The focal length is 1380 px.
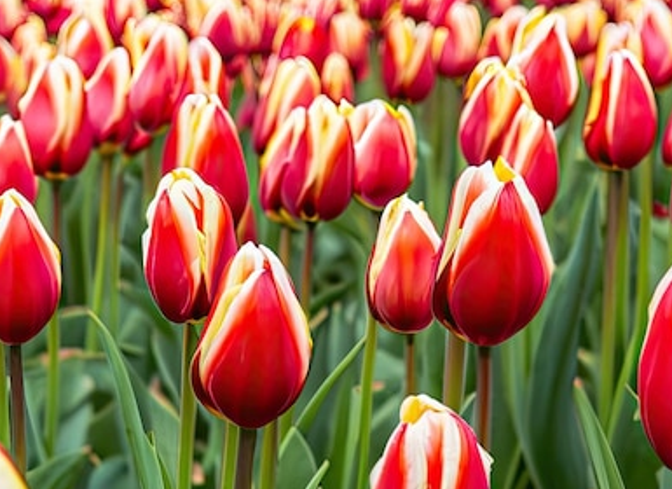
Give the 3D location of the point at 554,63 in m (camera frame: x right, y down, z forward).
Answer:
(0.29, -0.24, 1.83)

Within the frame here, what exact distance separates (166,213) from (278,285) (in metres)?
0.24

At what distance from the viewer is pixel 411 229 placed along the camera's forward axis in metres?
1.16

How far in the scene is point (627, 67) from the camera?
166 centimetres

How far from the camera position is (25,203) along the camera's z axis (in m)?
1.13

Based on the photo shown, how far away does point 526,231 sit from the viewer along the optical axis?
41.4 inches

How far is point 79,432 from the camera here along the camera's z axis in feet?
6.41

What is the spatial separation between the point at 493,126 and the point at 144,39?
75 centimetres

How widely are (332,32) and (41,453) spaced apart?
1.22 meters

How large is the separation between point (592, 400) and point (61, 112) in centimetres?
94

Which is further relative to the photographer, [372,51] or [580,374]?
[372,51]

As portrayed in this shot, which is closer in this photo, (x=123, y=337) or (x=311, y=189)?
(x=311, y=189)

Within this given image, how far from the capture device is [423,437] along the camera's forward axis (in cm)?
80

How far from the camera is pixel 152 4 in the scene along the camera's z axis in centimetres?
357

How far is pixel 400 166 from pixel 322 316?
598 millimetres

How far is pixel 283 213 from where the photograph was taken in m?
1.54

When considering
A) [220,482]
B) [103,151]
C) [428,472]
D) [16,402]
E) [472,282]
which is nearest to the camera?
[428,472]

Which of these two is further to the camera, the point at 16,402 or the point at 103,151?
the point at 103,151

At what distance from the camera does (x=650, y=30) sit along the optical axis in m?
2.18

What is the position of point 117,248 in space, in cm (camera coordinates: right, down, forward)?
(-33, 1, 207)

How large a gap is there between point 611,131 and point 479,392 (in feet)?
1.94

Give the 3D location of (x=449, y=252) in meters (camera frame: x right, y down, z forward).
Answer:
(0.09, 0.01, 1.06)

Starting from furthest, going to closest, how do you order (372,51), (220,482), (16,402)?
(372,51) > (220,482) > (16,402)
